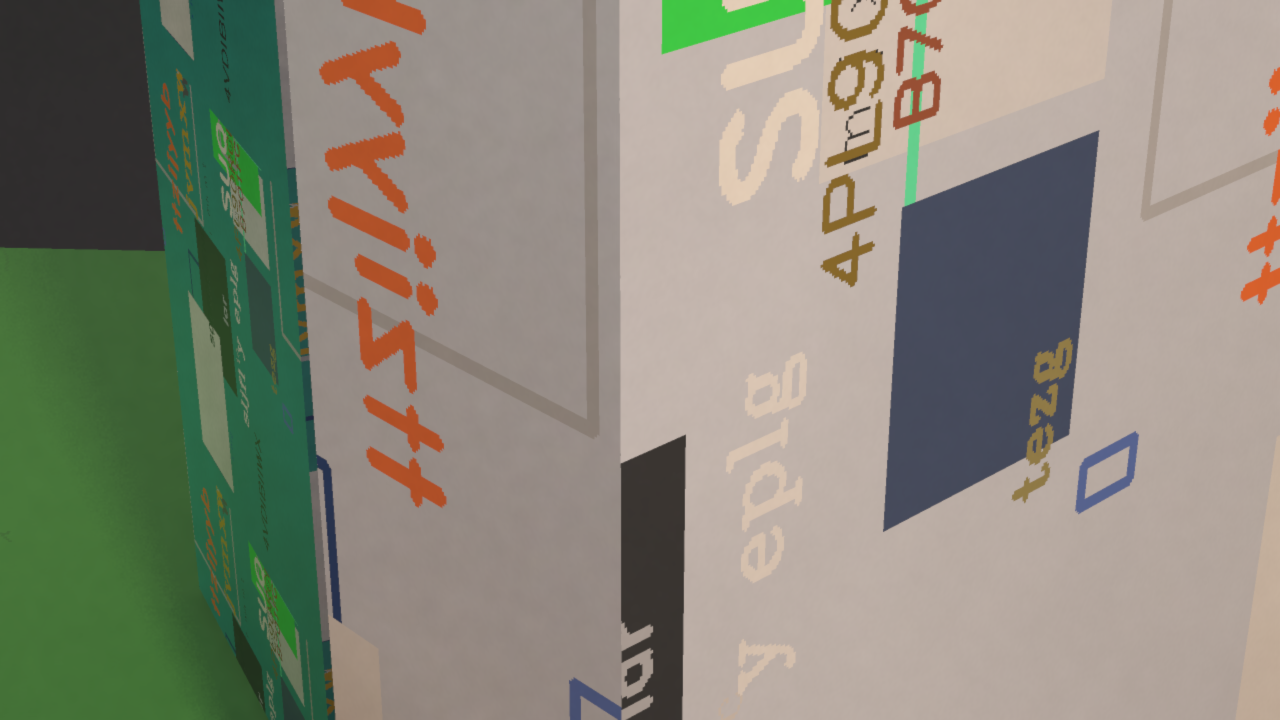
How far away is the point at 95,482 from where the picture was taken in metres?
0.452

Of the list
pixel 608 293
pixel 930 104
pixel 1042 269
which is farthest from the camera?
pixel 1042 269

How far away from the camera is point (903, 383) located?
247mm

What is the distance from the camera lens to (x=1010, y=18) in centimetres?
23.8

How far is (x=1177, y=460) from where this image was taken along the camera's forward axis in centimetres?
29.6

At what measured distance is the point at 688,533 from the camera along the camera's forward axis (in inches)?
9.03

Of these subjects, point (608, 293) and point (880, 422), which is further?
point (880, 422)

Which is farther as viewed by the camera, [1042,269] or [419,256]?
[1042,269]

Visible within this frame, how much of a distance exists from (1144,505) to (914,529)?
0.165 ft

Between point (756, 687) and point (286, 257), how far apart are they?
0.322 feet

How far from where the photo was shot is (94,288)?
0.537 metres

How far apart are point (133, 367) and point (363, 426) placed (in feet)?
0.851

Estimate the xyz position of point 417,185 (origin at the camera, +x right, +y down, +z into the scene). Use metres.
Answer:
(-0.023, -0.018, 0.230)

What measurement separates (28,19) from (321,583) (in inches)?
18.00

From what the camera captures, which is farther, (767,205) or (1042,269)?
(1042,269)

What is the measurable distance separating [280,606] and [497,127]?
154 mm

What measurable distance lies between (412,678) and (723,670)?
0.136ft

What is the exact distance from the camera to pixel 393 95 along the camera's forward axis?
0.228 m

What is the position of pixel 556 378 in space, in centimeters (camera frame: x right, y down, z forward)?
(-0.8, 0.2, 22.2)

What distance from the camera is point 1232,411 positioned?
0.992ft

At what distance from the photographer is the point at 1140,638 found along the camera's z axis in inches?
12.04

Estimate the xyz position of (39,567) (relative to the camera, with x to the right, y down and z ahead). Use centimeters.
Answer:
(-11.4, 4.0, 42.2)

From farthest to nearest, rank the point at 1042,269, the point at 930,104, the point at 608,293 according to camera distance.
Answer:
1. the point at 1042,269
2. the point at 930,104
3. the point at 608,293
